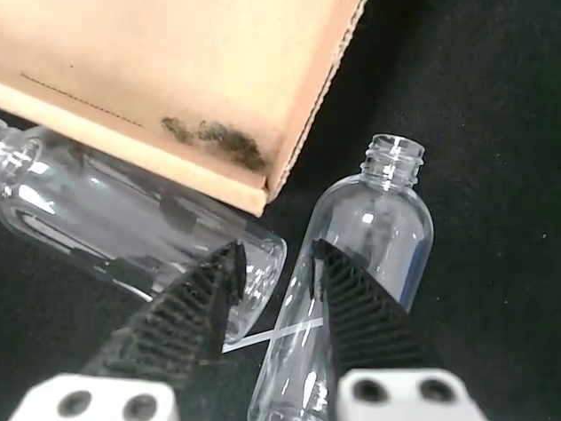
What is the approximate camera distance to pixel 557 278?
0.164 meters

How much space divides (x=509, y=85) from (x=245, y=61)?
0.331 feet

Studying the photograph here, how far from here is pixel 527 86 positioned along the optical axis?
0.155 metres

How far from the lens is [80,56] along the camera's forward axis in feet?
0.472

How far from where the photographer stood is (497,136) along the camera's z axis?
15.7 cm

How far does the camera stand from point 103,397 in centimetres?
7.1

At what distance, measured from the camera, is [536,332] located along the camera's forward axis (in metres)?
0.167

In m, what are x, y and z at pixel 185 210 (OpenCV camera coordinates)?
(-0.034, 0.000, 0.144)

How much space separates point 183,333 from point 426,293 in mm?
108

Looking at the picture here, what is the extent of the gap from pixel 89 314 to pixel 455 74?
0.560ft

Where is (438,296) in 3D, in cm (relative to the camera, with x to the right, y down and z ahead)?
(6.4, 3.4, 16.4)

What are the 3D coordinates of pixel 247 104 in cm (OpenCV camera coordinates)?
(-1.2, -3.8, 14.5)

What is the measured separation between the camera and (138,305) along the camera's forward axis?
6.32 inches

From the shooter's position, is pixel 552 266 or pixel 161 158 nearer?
pixel 161 158

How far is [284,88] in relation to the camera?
14.5cm

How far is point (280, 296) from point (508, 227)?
94mm

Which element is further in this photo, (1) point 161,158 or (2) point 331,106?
(2) point 331,106

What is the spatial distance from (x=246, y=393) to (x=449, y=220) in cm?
10.7

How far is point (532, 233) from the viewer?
0.531 ft

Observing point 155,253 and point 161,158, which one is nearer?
point 161,158
